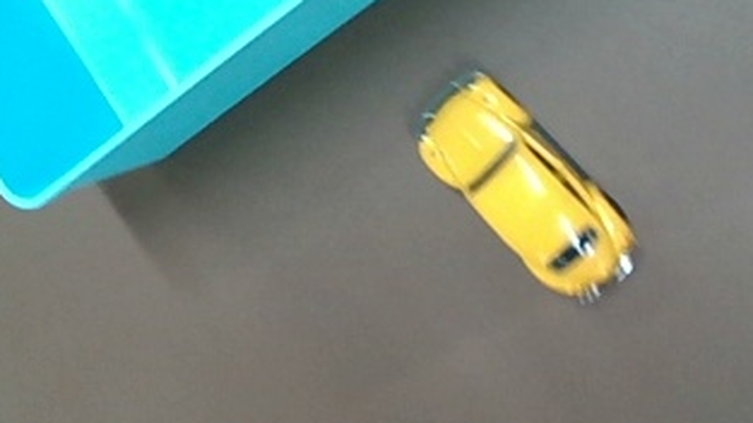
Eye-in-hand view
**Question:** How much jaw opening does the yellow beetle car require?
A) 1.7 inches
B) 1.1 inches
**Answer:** A) 1.7 inches

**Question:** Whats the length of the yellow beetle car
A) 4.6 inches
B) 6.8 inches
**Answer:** A) 4.6 inches

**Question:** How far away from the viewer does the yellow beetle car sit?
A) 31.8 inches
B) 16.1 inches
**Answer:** B) 16.1 inches

